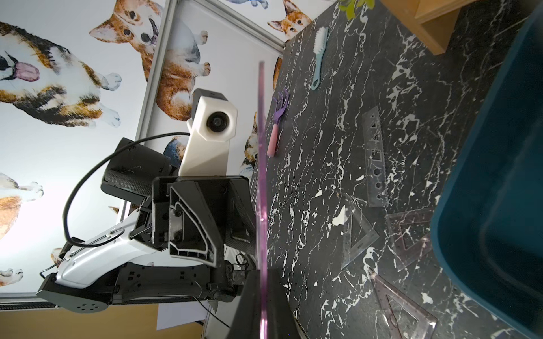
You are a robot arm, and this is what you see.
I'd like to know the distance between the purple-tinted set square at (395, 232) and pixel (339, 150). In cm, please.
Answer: Looks like 17.4 centimetres.
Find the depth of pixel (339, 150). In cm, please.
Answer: 38.7 centimetres.
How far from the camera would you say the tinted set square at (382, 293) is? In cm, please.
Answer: Approximately 26.1 centimetres.
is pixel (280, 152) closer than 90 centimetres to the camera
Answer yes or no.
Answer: Yes.
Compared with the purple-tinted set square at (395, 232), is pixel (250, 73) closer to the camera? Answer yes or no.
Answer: No.
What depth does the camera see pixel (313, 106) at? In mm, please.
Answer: 501 millimetres or so.
